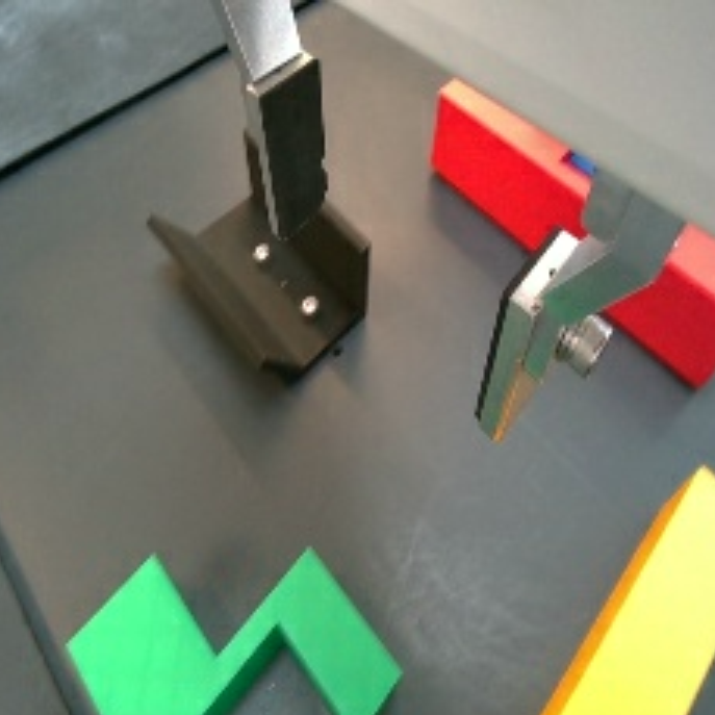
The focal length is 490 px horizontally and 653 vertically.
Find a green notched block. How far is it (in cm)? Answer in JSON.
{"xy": [151, 672], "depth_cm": 20.9}
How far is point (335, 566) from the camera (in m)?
0.26
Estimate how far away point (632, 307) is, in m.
0.32
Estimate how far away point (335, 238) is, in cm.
30.5
